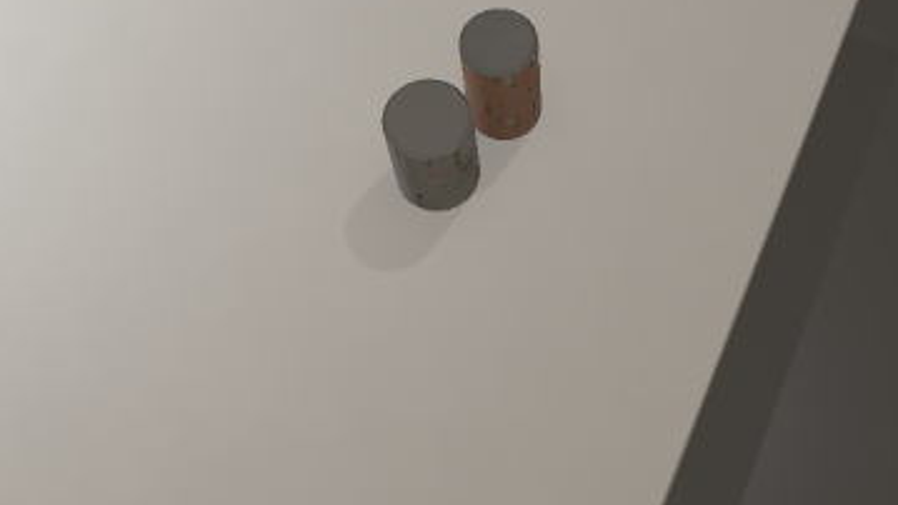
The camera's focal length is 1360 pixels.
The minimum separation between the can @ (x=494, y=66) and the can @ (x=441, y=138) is 0.6 inches.
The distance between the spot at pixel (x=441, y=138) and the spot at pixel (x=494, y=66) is 2.9 inches.
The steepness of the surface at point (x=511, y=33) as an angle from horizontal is 0°.
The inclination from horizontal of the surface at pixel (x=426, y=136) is 0°.
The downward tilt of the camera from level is 67°.
